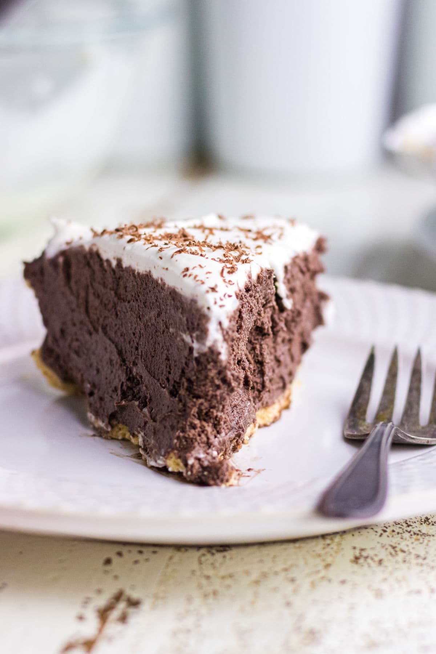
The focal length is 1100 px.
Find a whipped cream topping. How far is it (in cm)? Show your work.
Pixel: (198, 257)
Edges: (49, 243), (308, 251)
Size in the image = √((308 - 49)² + (251 - 243)²) = 259 px
Physical size ≈ 8.9 cm
Distance from the camera = focal length × physical size / size in the image = 1100 × 8.9 / 259 = 37.8 cm
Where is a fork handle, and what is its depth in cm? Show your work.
Pixel: (361, 479)
Edges: (339, 516), (393, 424)
Size in the image = √((393 - 339)² + (516 - 424)²) = 107 px
Physical size ≈ 3.0 cm
Distance from the camera = focal length × physical size / size in the image = 1100 × 3.0 / 107 = 30.8 cm
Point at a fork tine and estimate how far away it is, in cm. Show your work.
Pixel: (362, 394)
Edges: (354, 426), (373, 346)
Size in the image = √((373 - 354)² + (426 - 346)²) = 82 px
Physical size ≈ 2.9 cm
Distance from the camera = focal length × physical size / size in the image = 1100 × 2.9 / 82 = 38.9 cm
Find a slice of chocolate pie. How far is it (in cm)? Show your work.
Pixel: (181, 330)
Edges: (48, 332), (319, 322)
Size in the image = √((319 - 48)² + (332 - 322)²) = 271 px
Physical size ≈ 9.4 cm
Distance from the camera = focal length × physical size / size in the image = 1100 × 9.4 / 271 = 38.2 cm
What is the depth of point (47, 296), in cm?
41.8
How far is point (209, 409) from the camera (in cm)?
35.8
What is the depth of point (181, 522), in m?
0.306
